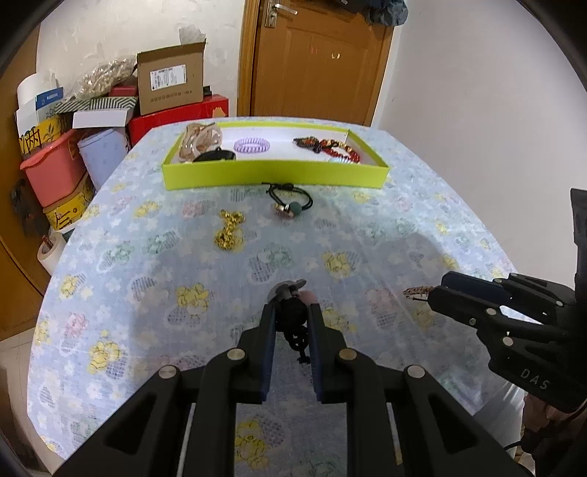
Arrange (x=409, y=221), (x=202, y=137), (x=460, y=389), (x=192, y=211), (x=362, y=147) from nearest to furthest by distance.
(x=460, y=389) → (x=192, y=211) → (x=409, y=221) → (x=202, y=137) → (x=362, y=147)

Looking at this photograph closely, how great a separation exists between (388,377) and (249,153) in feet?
1.042

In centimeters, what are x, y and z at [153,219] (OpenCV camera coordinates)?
(-13.8, -3.3, 19.6)

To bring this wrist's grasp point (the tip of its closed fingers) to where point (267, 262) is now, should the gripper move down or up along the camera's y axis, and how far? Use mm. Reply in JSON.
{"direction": "up", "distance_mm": 27}

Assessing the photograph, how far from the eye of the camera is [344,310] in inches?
6.12

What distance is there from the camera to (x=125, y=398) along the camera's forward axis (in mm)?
90

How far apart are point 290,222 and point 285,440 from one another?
0.179m

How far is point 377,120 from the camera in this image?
130.9 cm

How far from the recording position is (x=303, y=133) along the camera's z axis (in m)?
0.350

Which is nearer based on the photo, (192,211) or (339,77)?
(192,211)

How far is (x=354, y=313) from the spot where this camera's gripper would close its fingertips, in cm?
5.4

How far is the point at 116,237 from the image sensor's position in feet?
0.573

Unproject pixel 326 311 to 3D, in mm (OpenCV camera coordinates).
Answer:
(26, 42, 154)

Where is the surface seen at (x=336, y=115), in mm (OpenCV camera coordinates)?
(278, -812, 1151)

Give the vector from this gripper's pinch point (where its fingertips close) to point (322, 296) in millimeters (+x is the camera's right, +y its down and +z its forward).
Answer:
(24, -2, 32)

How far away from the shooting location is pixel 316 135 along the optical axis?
355 millimetres

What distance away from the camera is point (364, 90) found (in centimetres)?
108.3

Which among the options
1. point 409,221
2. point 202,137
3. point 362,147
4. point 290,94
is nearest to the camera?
point 409,221

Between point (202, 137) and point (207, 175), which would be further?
point (202, 137)

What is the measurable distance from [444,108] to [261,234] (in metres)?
1.388

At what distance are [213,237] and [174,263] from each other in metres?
0.042

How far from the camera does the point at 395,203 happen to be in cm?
26.3

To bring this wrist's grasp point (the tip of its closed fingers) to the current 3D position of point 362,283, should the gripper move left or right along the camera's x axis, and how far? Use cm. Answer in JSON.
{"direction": "right", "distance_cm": 5.8}

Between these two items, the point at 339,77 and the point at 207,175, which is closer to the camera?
the point at 207,175

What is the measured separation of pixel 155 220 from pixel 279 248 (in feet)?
0.427

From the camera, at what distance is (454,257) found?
8.26 inches

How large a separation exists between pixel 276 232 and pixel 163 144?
0.986 feet
